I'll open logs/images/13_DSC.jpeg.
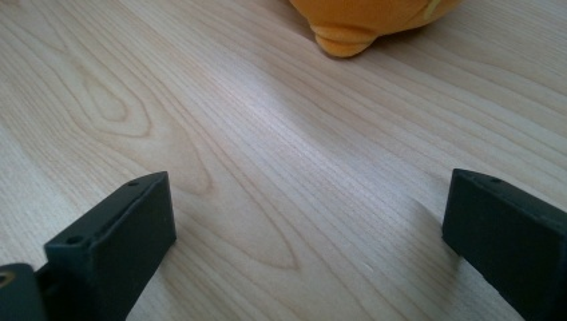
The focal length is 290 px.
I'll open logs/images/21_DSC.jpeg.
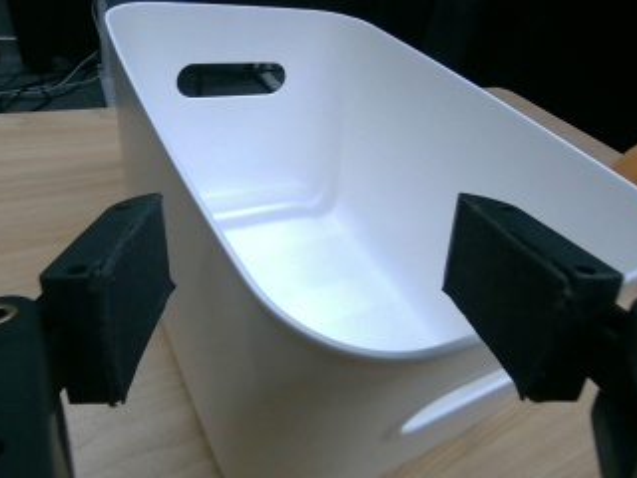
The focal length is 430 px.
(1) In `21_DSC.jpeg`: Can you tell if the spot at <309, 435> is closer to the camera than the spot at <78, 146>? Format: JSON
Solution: {"value": true}
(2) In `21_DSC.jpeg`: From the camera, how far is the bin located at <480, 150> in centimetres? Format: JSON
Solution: {"value_cm": 26.3}
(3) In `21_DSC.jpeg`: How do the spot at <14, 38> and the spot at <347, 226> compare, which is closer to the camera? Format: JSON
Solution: {"value": "spot at <347, 226>"}
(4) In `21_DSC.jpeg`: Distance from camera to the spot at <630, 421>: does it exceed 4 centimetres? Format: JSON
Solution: {"value": true}
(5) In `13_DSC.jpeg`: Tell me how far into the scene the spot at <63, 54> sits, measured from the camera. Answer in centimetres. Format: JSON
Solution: {"value_cm": 13.5}
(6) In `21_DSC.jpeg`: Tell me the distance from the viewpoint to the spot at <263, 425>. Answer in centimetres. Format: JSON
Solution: {"value_cm": 13.1}
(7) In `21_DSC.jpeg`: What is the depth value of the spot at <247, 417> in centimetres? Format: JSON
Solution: {"value_cm": 13.7}
